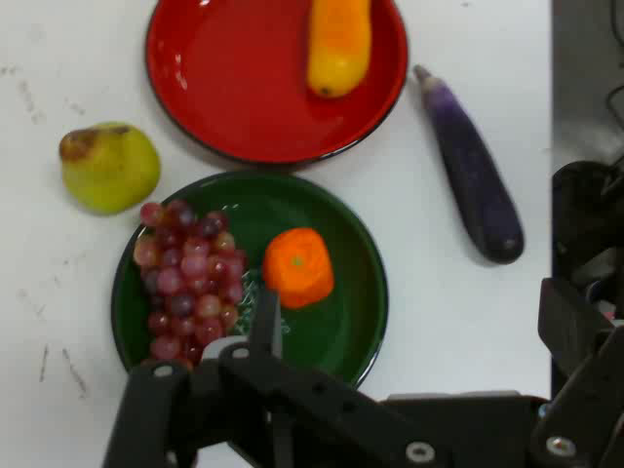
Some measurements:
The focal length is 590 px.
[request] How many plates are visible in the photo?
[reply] There are two plates visible in the photo.
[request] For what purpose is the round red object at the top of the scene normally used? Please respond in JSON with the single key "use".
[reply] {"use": "holding or serving food"}
[request] What's the camera depth reading for the green plate seen at [341, 332], in millimeters? Reply in plain English.
[reply] Judging by eye, the green plate seen at [341, 332] is 490 millimeters from the camera.
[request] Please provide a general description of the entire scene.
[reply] A white surface holds dishes and several pieces of what appear to be fruit and vegetables, including a bunch of reddish grapes, a dark purple eggplant and a yellow-green fruit. Some of the items rest on the dishes, while others lie directly on the surface. Black mechanical gripper parts extend across the lower portion of the view.
